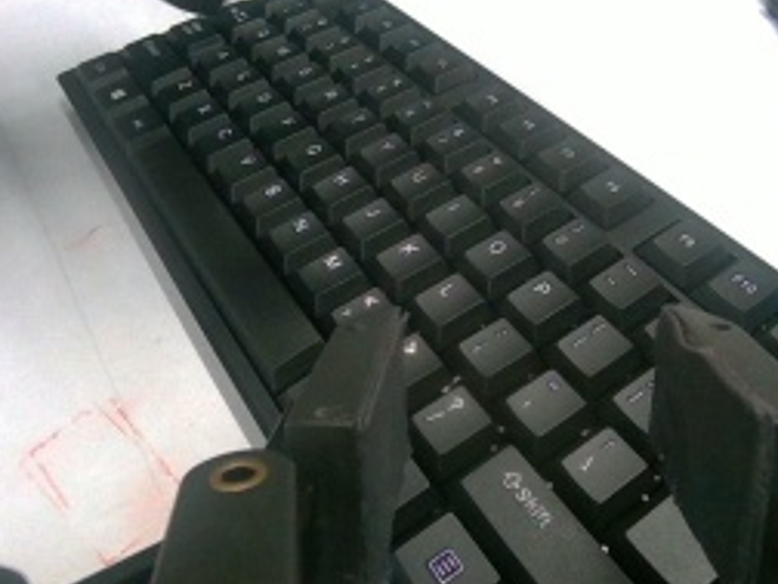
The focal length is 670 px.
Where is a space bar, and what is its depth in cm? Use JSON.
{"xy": [279, 338], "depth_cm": 16.7}
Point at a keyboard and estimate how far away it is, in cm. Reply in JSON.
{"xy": [347, 177], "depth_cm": 20.0}
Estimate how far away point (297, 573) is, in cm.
5.8
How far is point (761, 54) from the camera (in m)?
0.271
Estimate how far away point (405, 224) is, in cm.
18.9
